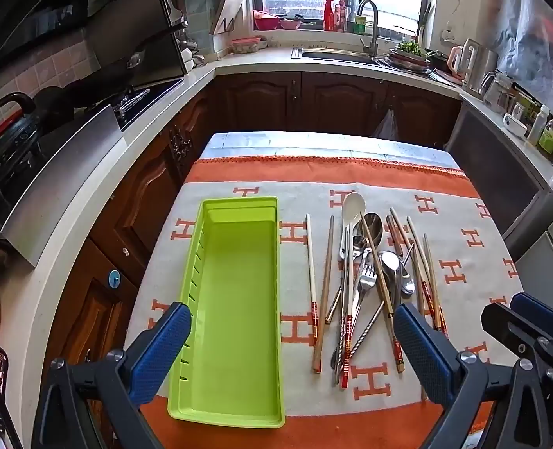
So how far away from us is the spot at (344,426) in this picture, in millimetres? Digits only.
186
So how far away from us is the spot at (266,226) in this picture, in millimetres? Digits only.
372
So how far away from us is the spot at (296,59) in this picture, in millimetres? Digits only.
821
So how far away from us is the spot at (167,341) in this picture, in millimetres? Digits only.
87
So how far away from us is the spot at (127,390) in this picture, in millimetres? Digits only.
54
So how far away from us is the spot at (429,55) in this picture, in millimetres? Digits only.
829
